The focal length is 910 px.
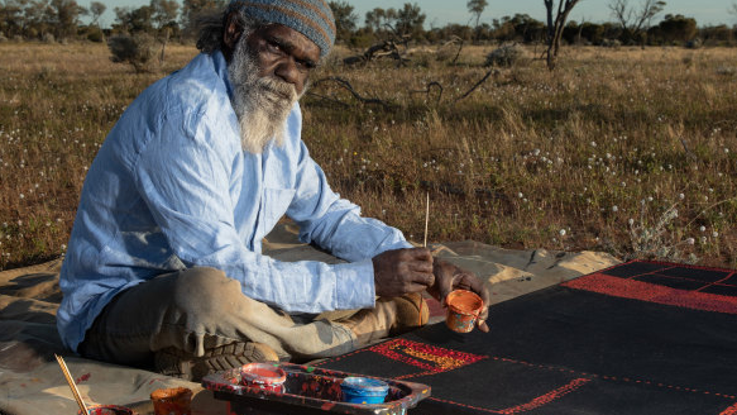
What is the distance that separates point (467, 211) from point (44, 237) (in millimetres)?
3005

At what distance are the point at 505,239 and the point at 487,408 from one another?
3.23 metres

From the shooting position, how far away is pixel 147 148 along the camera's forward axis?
3.11 metres

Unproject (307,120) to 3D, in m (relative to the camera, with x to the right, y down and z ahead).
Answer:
(-0.69, -0.99, 10.35)

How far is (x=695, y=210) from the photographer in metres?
6.45

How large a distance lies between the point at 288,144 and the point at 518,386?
4.32 ft

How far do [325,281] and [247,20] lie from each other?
1005 millimetres

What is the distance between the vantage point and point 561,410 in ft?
9.59

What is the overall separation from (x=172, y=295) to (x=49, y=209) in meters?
4.06

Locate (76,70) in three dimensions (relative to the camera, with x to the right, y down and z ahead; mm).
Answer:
(-6469, -3039, 19957)

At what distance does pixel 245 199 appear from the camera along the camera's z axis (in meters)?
3.44

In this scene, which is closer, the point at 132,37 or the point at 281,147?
the point at 281,147

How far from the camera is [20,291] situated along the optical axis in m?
4.88

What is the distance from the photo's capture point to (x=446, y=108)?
10852 millimetres

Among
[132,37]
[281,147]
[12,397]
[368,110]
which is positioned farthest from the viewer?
[132,37]

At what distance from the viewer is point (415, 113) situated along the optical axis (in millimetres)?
10723

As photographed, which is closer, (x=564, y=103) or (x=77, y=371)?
(x=77, y=371)

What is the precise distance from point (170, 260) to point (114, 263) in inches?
8.1

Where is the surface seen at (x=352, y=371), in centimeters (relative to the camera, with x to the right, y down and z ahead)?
(-6, 60, 330)

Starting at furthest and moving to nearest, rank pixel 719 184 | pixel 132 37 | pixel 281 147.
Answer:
pixel 132 37 > pixel 719 184 > pixel 281 147

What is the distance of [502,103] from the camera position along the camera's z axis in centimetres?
1145

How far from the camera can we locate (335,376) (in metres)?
2.79
